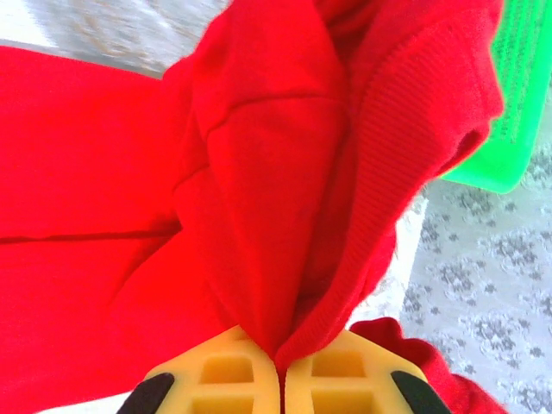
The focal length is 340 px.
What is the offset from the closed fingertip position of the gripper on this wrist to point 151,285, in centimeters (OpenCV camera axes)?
(-8.4, 1.6, 12.7)

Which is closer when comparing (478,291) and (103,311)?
(103,311)

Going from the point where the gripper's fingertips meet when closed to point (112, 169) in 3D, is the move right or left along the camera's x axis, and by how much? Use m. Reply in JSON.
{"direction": "left", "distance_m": 0.108}

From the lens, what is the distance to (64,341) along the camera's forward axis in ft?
0.724

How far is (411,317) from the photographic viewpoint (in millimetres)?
536

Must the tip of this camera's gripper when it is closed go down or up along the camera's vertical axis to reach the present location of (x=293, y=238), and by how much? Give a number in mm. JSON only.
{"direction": "up", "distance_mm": 29}

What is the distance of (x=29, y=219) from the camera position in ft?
0.667

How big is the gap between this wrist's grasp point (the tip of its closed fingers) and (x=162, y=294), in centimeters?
14.8

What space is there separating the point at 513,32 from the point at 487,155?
0.521 ft

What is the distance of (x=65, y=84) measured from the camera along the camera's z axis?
0.201 metres

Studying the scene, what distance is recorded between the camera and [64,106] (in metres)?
0.201

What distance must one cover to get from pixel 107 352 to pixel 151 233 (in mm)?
88

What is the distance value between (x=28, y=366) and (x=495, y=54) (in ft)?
1.896

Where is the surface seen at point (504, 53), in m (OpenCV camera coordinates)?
(0.289, -0.196, 0.425)

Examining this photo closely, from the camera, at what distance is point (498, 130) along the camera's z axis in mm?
422

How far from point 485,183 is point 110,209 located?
1.188 feet

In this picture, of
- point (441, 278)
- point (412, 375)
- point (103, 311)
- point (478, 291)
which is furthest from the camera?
point (441, 278)

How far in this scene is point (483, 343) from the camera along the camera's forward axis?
1.485ft

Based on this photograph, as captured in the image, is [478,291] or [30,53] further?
[478,291]

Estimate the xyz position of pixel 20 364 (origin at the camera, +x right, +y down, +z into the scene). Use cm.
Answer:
(-16.3, 10.0, 21.1)

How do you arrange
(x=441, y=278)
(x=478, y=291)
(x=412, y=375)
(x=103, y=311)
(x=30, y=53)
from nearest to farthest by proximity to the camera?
(x=412, y=375), (x=30, y=53), (x=103, y=311), (x=478, y=291), (x=441, y=278)

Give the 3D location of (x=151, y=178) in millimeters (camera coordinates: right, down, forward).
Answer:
(-85, -20, 228)

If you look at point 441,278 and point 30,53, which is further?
point 441,278

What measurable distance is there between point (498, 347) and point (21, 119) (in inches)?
21.86

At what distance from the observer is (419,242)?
54.7cm

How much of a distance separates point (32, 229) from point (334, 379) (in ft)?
0.712

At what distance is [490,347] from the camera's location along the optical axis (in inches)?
17.55
